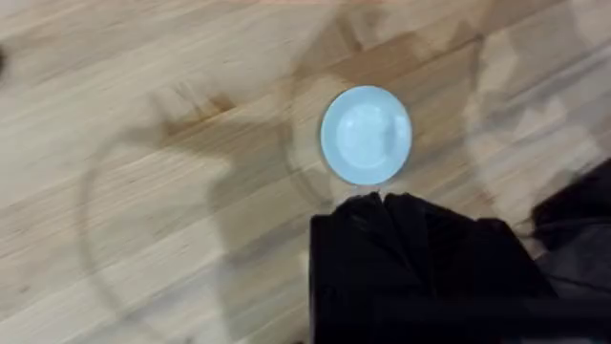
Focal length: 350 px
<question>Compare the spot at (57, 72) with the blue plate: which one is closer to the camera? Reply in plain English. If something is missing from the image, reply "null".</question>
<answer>The spot at (57, 72) is nearer the lens.</answer>
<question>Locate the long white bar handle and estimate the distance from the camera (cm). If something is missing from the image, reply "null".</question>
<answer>null</answer>
